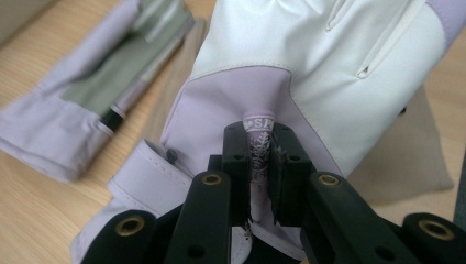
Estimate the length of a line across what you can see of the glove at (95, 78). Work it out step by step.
True size ≈ 8.5 cm
Endpoints: (66, 56), (131, 106)
Size in pixels = √((131 − 66)² + (106 − 56)²) = 82 px
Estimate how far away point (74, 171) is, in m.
0.197
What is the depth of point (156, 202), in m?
0.099
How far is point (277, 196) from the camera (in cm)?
8.0
